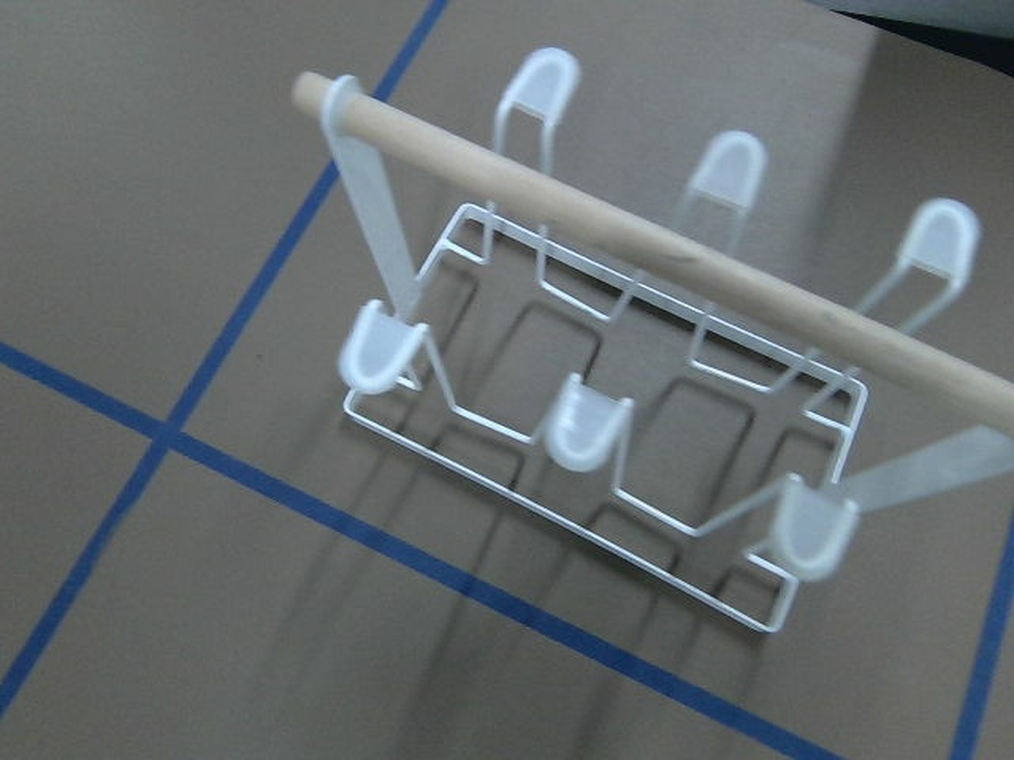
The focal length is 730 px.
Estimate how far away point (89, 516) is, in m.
0.358
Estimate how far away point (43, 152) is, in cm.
42.2
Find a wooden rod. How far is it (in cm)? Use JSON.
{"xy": [921, 368], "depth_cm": 19.7}
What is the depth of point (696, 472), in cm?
36.2
